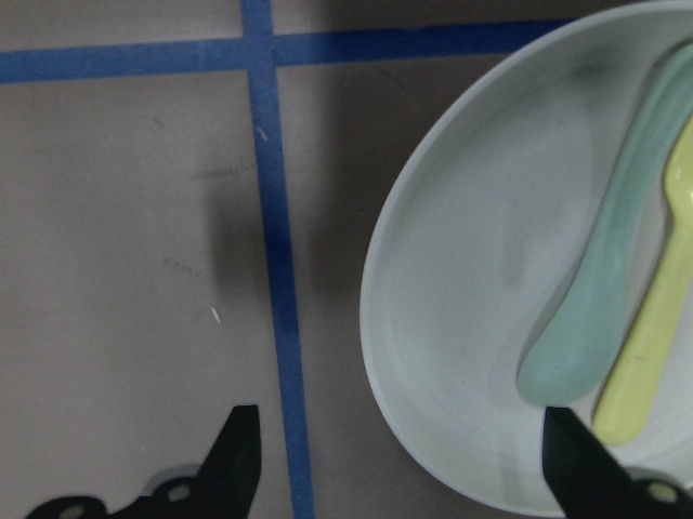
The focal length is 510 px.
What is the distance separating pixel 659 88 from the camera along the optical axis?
0.599 feet

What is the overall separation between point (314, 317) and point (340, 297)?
15 millimetres

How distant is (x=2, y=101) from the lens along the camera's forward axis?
179 mm

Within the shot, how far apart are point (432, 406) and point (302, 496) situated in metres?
0.09

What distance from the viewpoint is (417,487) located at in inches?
10.02

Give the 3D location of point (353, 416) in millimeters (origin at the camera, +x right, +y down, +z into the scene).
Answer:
(-1, 74, 237)

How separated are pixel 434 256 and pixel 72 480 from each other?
0.20 metres

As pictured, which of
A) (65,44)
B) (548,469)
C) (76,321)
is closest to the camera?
(548,469)

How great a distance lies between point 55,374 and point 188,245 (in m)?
0.09

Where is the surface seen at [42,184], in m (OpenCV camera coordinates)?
(-0.118, -0.028, 0.191)

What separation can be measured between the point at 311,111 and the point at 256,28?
0.03m

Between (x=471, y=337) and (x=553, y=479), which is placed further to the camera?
(x=471, y=337)

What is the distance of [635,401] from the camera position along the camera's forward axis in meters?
0.22

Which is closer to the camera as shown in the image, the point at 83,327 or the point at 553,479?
the point at 553,479

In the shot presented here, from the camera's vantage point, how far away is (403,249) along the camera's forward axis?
0.21 meters

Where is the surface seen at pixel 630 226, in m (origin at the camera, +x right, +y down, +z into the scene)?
(0.109, -0.013, 0.201)

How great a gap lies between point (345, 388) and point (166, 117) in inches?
5.40

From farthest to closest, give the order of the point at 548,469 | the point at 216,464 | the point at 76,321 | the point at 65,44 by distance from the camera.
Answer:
the point at 76,321, the point at 65,44, the point at 548,469, the point at 216,464

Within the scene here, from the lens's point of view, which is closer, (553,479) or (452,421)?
(553,479)

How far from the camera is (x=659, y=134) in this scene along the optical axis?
0.19 meters

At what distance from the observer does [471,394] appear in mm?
233

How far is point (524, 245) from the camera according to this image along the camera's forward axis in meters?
0.21

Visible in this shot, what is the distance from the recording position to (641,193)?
0.20m
